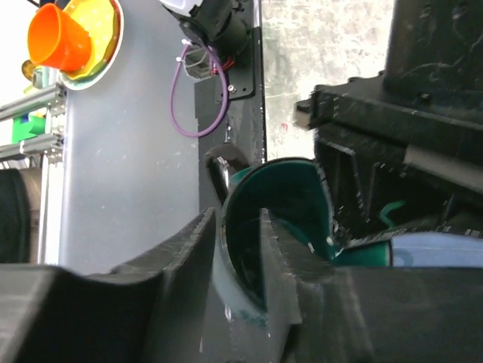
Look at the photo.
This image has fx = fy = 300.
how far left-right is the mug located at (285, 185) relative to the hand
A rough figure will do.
Estimate: 3 centimeters to the right.
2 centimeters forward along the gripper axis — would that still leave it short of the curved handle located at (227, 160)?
yes
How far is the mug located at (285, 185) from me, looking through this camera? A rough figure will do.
Maybe 18 centimeters.
